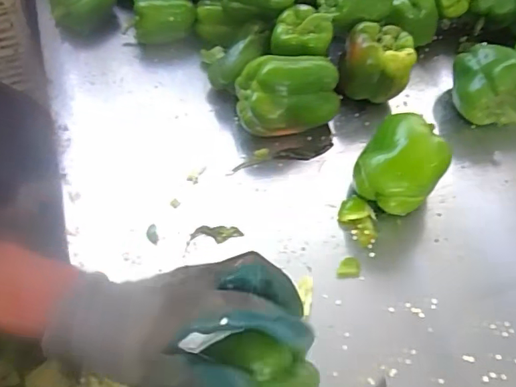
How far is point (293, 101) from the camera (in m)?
0.573
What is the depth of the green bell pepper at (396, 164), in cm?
55.5
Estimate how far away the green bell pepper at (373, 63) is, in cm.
66.1
